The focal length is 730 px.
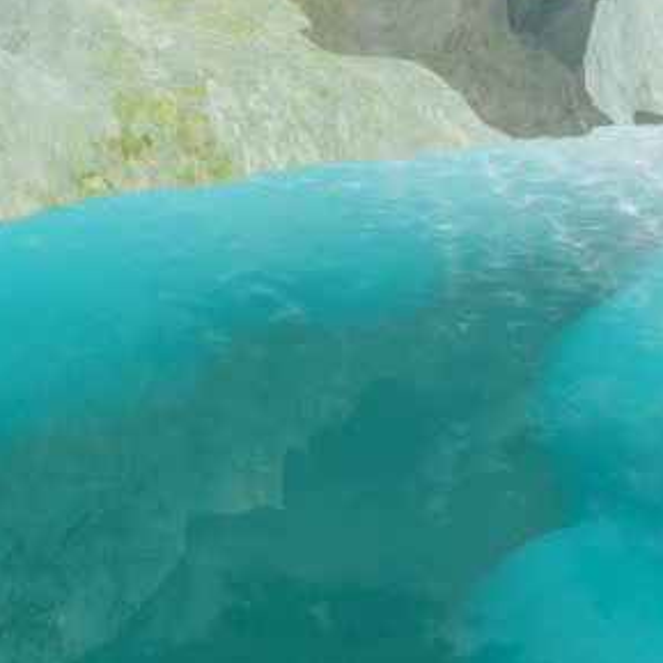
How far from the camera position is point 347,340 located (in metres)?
28.5

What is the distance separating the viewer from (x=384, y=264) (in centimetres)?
2984

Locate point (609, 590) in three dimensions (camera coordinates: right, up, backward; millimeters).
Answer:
(4836, -4613, -14994)

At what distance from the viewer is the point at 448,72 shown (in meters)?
42.5

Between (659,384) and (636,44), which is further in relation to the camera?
(636,44)

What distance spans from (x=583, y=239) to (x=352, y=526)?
2322 cm

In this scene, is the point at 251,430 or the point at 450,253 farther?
the point at 450,253

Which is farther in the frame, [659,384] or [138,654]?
[659,384]

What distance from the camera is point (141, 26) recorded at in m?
31.3

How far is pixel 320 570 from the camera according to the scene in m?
23.2

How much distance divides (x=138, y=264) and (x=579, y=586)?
15897 mm

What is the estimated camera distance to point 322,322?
2810cm

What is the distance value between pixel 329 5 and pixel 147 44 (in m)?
19.7

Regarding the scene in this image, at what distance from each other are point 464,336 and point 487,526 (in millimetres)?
10459

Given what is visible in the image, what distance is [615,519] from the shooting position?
17.2m

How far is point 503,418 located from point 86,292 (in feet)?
47.6

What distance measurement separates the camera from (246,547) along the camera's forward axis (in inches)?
802

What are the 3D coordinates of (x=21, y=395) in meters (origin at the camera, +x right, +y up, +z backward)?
(-8.56, -1.76, -19.26)

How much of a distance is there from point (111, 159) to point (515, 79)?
89.6 ft

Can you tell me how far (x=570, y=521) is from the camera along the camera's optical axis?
18.8 metres

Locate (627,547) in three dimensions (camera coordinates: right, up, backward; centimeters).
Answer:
(551, -407, -1598)

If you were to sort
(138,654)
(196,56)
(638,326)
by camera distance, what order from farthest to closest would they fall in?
(196,56) → (638,326) → (138,654)

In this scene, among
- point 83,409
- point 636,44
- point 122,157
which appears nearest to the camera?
point 83,409
